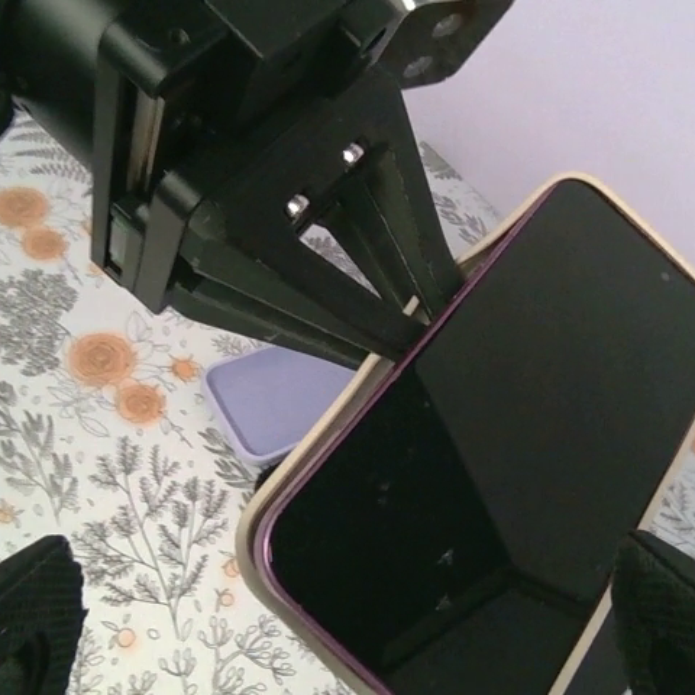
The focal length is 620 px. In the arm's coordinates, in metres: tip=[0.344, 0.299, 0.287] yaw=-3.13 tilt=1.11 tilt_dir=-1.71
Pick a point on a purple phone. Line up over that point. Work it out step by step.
Purple phone: pixel (442, 529)
Spot straight below the gripper: (310, 620)
Offset right in the image: about 0.027 m
Offset up in the image: about 0.021 m
Image right, in the arm's axes = (cos(yaw), sin(yaw)) = (cos(-3.13), sin(-3.13)) = (-1.000, -0.012)
Image up, in the arm's axes = (-sin(yaw), cos(yaw)) = (0.012, -1.000)
Move = offset right * image right + offset up * image up = 0.027 * (-1.000, -0.012) + 0.021 * (0.012, -1.000) = (-0.027, -0.021) m
Goal = tip + move = (0.344, 0.299) + (-0.027, -0.021) = (0.317, 0.278) m
Distance to move = sqrt((-0.027)^2 + (-0.021)^2) = 0.034 m
Lined up to begin with (within 0.02 m)? 0.034 >= 0.02, so no
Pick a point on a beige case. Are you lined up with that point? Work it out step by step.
Beige case: pixel (374, 369)
Spot straight below the gripper: (310, 620)
Offset right in the image: about 0.013 m
Offset up in the image: about 0.060 m
Image right, in the arm's axes = (cos(yaw), sin(yaw)) = (cos(-3.13), sin(-3.13)) = (-1.000, -0.012)
Image up, in the arm's axes = (-sin(yaw), cos(yaw)) = (0.012, -1.000)
Move = offset right * image right + offset up * image up = 0.013 * (-1.000, -0.012) + 0.060 * (0.012, -1.000) = (-0.012, -0.060) m
Goal = tip + move = (0.344, 0.299) + (-0.012, -0.060) = (0.332, 0.239) m
Distance to move = sqrt((-0.012)^2 + (-0.060)^2) = 0.061 m
Lined up (within 0.02 m)? 0.061 >= 0.02, so no
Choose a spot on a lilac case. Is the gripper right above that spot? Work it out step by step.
Lilac case: pixel (271, 390)
Spot straight below the gripper: (310, 620)
Offset right in the image: about 0.016 m, ignoring height (the point only appears left of the landing spot because of the viewpoint)
Offset up in the image: about 0.203 m
Image right, in the arm's axes = (cos(yaw), sin(yaw)) = (cos(-3.13), sin(-3.13)) = (-1.000, -0.012)
Image up, in the arm's axes = (-sin(yaw), cos(yaw)) = (0.012, -1.000)
Move = offset right * image right + offset up * image up = 0.016 * (-1.000, -0.012) + 0.203 * (0.012, -1.000) = (-0.014, -0.203) m
Goal = tip + move = (0.344, 0.299) + (-0.014, -0.203) = (0.330, 0.096) m
Distance to move = sqrt((-0.014)^2 + (-0.203)^2) = 0.203 m
Lined up (within 0.02 m)? 0.203 >= 0.02, so no
